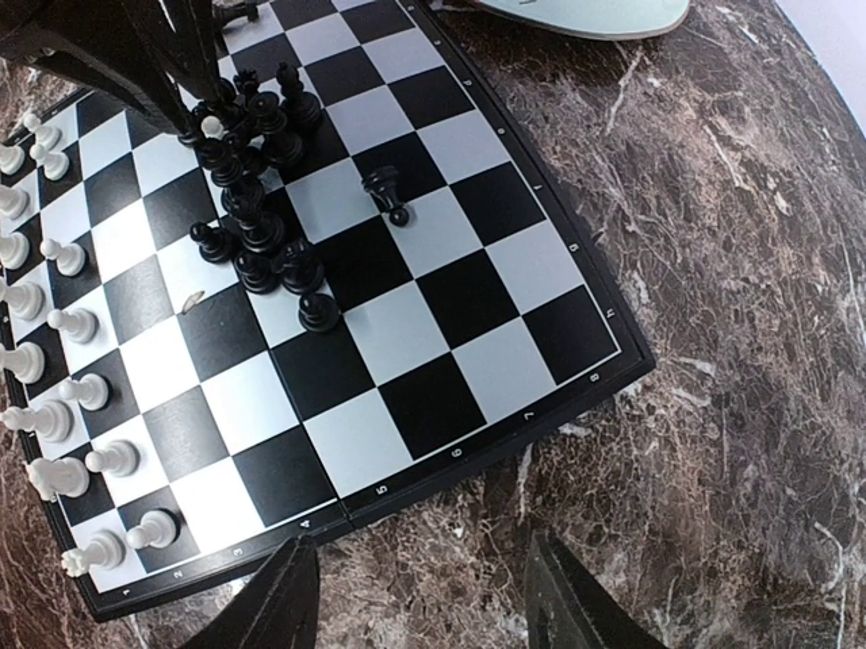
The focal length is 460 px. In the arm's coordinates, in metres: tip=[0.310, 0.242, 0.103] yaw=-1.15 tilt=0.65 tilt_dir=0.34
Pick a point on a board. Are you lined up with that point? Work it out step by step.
Board: at (489, 327)
Going straight down, the gripper lands at: (410, 503)
Gap right in the image ~ 0.031 m
Gap up in the image ~ 0.067 m
Image right, in the arm's axes = (cos(yaw), sin(yaw)) = (cos(-1.15), sin(-1.15)) = (0.408, -0.913)
Image up, in the arm's axes = (-sin(yaw), cos(yaw)) = (0.913, 0.408)
Move = gap right * image right + gap up * image up = 0.031 * (0.408, -0.913) + 0.067 * (0.913, 0.408) = (0.074, -0.001) m
Goal = tip + move = (0.310, 0.242) + (0.074, -0.001) = (0.384, 0.241) m
Length of the move = sqrt(0.074**2 + (-0.001)**2) = 0.074 m
Lined up (within 0.02 m)? 0.074 >= 0.02, so no
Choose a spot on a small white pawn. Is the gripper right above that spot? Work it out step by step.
Small white pawn: at (88, 391)
Going straight down, the gripper lands at: (410, 503)
Gap right in the image ~ -0.135 m
Gap up in the image ~ 0.038 m
Image right, in the arm's axes = (cos(yaw), sin(yaw)) = (cos(-1.15), sin(-1.15)) = (0.408, -0.913)
Image up, in the arm's axes = (-sin(yaw), cos(yaw)) = (0.913, 0.408)
Move = gap right * image right + gap up * image up = -0.135 * (0.408, -0.913) + 0.038 * (0.913, 0.408) = (-0.020, 0.139) m
Goal = tip + move = (0.310, 0.242) + (-0.020, 0.139) = (0.290, 0.381) m
Length of the move = sqrt((-0.020)**2 + 0.139**2) = 0.140 m
Lined up (within 0.02 m)? 0.140 >= 0.02, so no
